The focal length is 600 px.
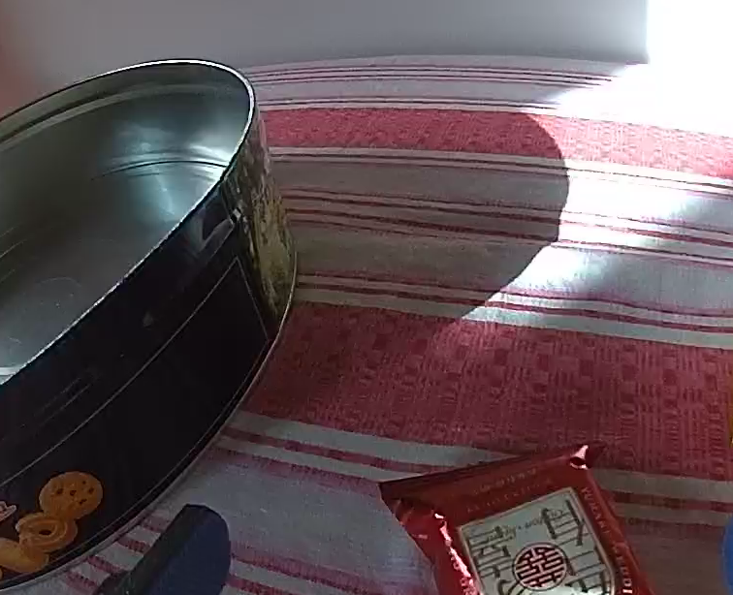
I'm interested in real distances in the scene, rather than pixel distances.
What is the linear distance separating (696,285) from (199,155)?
0.803ft

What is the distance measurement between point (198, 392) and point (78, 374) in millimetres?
45

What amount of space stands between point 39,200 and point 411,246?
0.784 ft

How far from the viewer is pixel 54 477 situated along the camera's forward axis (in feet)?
0.464

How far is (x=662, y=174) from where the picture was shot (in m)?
0.259

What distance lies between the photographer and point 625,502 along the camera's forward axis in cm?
14.4

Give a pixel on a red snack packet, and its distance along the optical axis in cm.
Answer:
(548, 594), 10.9 cm

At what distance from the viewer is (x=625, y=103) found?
323 mm

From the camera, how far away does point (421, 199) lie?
27.0 cm

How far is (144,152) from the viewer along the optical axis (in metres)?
0.317

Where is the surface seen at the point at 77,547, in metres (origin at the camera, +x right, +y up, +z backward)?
(-0.092, -0.073, -0.156)

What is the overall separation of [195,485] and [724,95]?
1.228 feet

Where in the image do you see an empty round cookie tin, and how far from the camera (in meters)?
[102, 439], 0.149 meters

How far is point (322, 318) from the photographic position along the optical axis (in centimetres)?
22.1

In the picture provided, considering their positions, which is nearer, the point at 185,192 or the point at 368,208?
the point at 368,208

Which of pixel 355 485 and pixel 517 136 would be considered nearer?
pixel 355 485

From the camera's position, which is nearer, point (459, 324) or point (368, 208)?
point (459, 324)

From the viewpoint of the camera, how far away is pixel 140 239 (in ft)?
0.943

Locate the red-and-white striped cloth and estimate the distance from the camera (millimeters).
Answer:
[431,274], 229 millimeters

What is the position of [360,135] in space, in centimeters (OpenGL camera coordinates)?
(-0.5, 9.2, -33.2)
